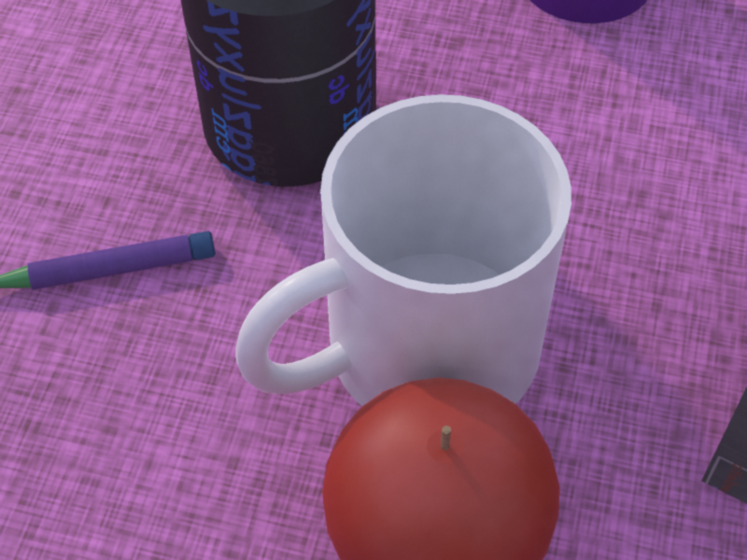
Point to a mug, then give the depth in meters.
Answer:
[430, 226], 0.465 meters

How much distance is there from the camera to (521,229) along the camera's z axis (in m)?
0.441

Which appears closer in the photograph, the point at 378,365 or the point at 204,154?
the point at 378,365

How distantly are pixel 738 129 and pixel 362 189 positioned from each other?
175 mm

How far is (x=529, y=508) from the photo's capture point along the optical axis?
0.368 meters

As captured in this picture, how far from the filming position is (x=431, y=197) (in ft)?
1.479

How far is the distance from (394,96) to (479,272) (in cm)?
9.4

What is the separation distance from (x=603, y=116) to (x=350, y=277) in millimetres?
179

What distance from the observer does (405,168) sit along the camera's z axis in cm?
43.5

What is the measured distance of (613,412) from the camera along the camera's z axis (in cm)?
44.7

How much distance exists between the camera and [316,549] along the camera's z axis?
0.420m

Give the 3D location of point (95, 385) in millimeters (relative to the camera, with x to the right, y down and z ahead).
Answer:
(-97, 37, 454)

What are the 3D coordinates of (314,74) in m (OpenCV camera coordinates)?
(-0.020, -0.071, 0.446)

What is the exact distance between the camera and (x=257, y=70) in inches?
17.38

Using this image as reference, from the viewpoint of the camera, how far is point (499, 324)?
39.0 cm

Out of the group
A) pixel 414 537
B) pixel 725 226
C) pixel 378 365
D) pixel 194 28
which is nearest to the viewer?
pixel 414 537

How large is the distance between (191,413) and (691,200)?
0.205 m

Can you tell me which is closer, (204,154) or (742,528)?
(742,528)
